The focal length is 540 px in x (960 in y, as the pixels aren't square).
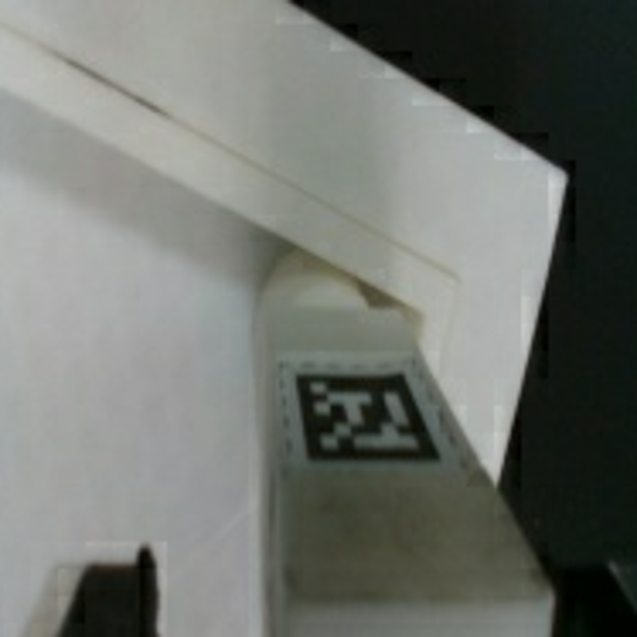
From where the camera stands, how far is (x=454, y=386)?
13.4 centimetres

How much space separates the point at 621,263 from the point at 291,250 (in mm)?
100

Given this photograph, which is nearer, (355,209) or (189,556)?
(355,209)

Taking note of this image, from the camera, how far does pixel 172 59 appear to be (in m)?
0.112

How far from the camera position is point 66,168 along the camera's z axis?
5.43 inches

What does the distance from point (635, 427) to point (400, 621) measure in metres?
0.145

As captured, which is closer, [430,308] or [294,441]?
[294,441]

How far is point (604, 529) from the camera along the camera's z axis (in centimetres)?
17.9

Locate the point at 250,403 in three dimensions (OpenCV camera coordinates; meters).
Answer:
(-0.020, 0.014, 0.154)

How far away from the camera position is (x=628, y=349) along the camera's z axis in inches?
6.66

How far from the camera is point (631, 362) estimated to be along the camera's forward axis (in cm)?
17.0

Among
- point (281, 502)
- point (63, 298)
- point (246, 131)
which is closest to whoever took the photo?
point (281, 502)

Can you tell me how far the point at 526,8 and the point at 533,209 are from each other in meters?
0.039

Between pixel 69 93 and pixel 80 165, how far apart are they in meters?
0.030

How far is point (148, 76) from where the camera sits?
0.112 m

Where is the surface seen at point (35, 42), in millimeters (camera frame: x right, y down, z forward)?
(-57, -31, 108)

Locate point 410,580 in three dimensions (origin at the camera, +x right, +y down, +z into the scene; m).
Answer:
(0.011, 0.017, 0.064)

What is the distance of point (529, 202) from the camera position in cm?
12.9

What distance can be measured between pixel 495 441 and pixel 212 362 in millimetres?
77

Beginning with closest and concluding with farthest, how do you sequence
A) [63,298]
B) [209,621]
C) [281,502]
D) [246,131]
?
1. [281,502]
2. [246,131]
3. [63,298]
4. [209,621]

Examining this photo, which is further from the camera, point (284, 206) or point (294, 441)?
point (284, 206)

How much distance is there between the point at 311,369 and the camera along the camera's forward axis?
0.099 metres

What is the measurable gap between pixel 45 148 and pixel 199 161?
4.8 cm
